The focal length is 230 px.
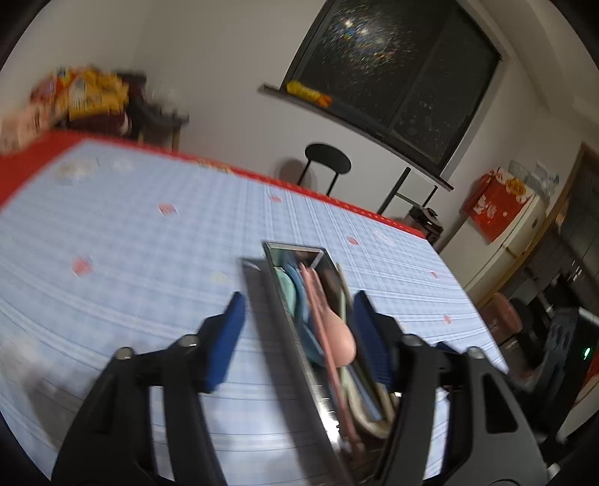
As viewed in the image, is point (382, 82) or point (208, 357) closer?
point (208, 357)

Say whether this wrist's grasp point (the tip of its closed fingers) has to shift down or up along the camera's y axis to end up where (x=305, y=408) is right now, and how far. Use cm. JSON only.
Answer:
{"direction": "down", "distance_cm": 12.1}

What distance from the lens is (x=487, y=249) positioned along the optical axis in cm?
135.9

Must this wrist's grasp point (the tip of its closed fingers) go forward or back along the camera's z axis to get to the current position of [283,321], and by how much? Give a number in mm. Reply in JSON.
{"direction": "forward", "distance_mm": 88}

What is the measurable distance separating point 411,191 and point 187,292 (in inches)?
65.17

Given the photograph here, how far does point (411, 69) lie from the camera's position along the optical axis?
3.470 ft

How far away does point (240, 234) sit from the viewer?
337 mm

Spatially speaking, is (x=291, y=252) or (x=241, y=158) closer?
(x=291, y=252)

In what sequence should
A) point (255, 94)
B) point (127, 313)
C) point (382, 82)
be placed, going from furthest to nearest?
point (382, 82) > point (255, 94) > point (127, 313)

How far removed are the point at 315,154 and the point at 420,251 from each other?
28.37 inches

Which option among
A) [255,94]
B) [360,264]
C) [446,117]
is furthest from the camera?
[446,117]

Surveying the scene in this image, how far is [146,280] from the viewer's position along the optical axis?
8.18 inches

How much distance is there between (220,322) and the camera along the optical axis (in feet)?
0.294

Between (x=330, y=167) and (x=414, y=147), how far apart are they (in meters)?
0.829

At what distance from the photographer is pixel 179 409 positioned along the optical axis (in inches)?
1.75

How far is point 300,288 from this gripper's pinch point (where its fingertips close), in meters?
0.150

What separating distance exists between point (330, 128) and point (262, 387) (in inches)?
49.74

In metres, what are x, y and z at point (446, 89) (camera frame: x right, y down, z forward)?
(1.057, -1.090, 1.146)

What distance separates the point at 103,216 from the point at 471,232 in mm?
2144

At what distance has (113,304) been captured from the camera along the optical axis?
16.6 cm

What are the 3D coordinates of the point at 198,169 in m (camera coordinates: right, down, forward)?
(-0.213, -0.150, 0.437)

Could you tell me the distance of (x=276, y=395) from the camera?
17.9 centimetres

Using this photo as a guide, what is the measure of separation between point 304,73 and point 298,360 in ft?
4.363

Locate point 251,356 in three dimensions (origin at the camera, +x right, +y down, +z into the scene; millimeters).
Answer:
(-47, 114, 202)

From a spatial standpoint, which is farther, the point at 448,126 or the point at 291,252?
the point at 448,126

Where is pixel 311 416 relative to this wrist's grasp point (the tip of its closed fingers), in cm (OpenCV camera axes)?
(1.1, 12.1, 2.9)

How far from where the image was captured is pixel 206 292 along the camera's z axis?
0.236m
